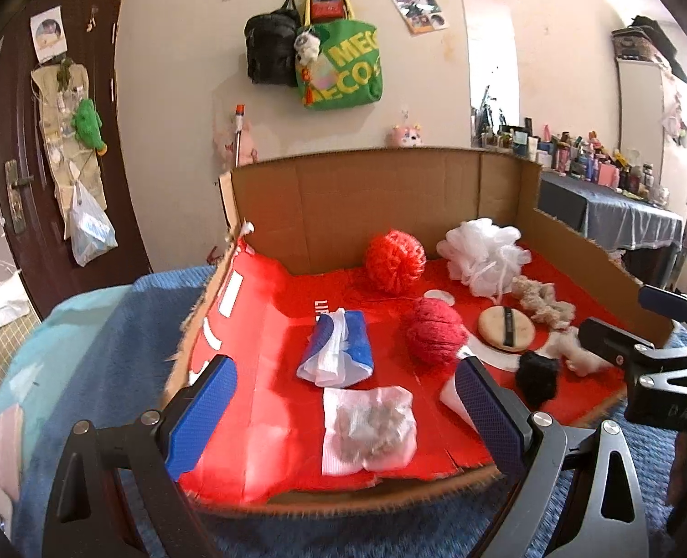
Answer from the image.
blue-and-white tissue pack (x, y) = x=340, y=349
camera proximity the spot at x=172, y=96 vs the white bath pouf = the white bath pouf
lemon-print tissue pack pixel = can't see any lemon-print tissue pack
